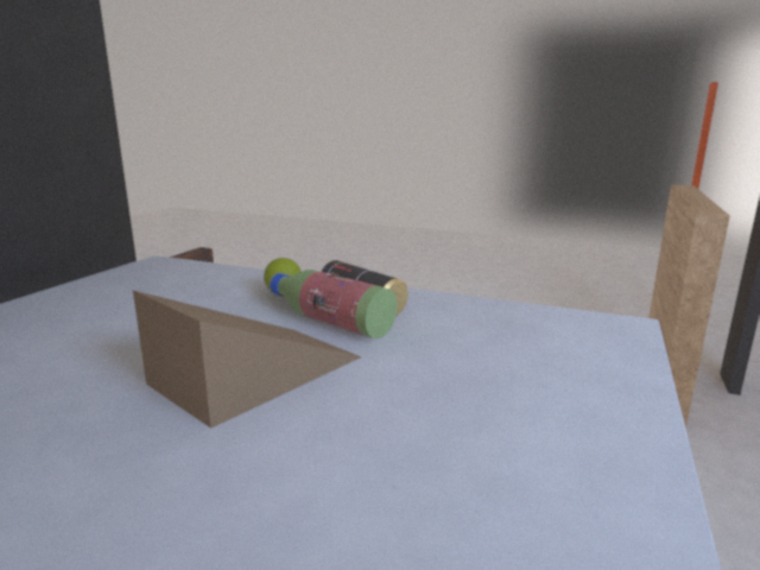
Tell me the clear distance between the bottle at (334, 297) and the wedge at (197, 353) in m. 0.028
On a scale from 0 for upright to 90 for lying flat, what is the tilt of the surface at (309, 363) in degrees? 0
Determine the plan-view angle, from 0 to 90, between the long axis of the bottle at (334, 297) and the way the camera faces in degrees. 52
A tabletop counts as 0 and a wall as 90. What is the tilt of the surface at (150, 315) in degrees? 90
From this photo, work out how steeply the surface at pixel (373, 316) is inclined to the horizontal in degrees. 90
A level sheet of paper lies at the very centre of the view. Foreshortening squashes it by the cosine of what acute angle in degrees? 72
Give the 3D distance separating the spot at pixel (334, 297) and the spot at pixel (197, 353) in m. 0.225
